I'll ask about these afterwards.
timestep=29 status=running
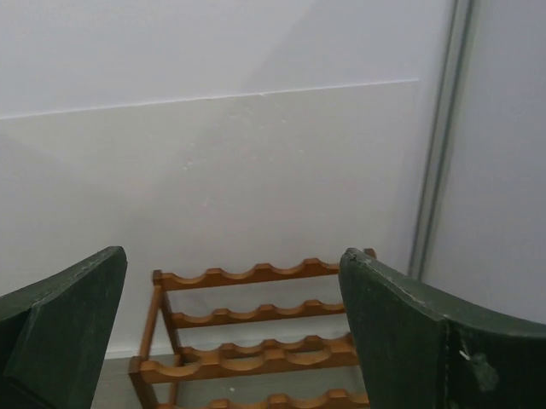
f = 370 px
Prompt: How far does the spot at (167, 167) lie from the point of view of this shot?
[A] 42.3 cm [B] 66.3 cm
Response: [B] 66.3 cm

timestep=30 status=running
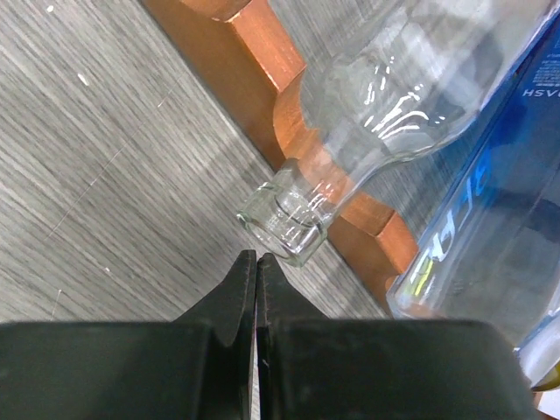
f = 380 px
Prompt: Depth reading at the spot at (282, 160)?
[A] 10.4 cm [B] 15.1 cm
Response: [B] 15.1 cm

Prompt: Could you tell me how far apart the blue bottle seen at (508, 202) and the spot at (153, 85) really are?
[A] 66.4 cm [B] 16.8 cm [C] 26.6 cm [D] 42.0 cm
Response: [B] 16.8 cm

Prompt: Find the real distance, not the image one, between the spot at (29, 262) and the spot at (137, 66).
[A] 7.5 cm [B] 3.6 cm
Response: [A] 7.5 cm

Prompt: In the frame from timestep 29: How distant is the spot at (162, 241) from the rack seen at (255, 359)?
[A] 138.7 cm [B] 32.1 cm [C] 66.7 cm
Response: [B] 32.1 cm

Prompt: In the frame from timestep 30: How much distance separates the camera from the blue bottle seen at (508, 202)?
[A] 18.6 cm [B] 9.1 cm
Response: [A] 18.6 cm

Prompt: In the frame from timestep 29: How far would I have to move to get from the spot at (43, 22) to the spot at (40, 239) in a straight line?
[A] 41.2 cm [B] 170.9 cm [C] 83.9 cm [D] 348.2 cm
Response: [A] 41.2 cm

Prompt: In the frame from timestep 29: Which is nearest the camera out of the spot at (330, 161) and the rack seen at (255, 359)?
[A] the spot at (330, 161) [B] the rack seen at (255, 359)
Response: [B] the rack seen at (255, 359)

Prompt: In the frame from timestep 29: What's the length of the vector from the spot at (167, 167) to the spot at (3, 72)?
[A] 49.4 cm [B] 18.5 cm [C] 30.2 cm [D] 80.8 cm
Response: [C] 30.2 cm

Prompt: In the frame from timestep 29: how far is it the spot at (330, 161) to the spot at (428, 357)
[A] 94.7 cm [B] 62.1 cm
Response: [B] 62.1 cm

